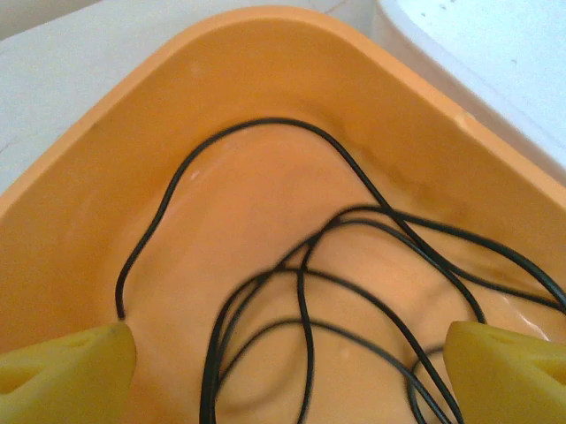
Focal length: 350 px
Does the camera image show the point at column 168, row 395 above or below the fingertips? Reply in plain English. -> The point at column 168, row 395 appears below the fingertips in the camera image.
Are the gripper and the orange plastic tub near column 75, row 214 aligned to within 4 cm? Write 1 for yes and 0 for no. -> 0
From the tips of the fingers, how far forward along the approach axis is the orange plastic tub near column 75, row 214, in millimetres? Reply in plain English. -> The along-axis distance from the fingertips to the orange plastic tub near column 75, row 214 works out to 47 mm.
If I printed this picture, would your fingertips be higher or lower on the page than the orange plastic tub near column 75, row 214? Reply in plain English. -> In the picture, the fingertips appear lower than the orange plastic tub near column 75, row 214.
